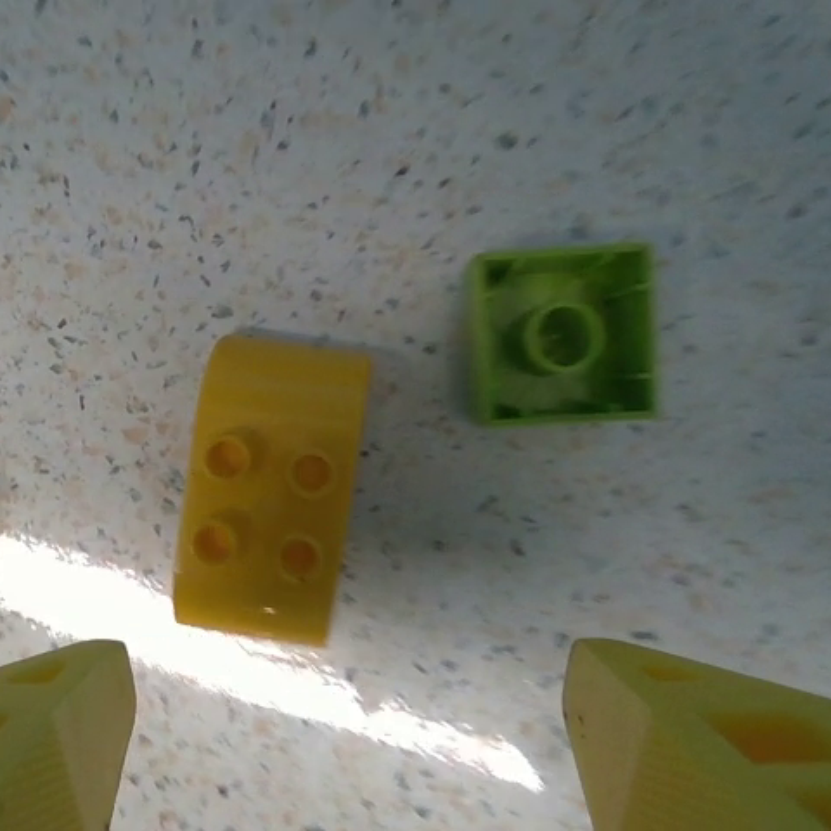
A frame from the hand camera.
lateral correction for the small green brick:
Right 3.9 cm
